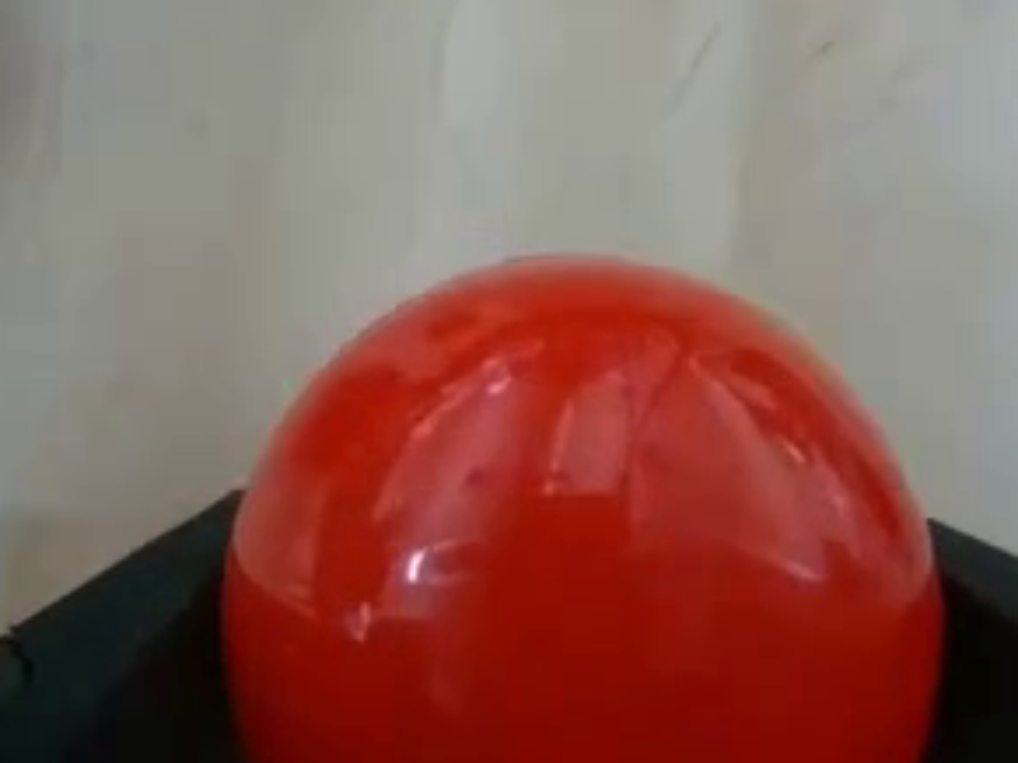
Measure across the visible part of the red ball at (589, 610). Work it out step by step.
Real size ≈ 4.9 cm
Edges: (225, 610), (939, 610)
Apparent size = 939 - 225 = 714 px
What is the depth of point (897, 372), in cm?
15.1
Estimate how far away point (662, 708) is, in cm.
6.6
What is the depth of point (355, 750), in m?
0.070
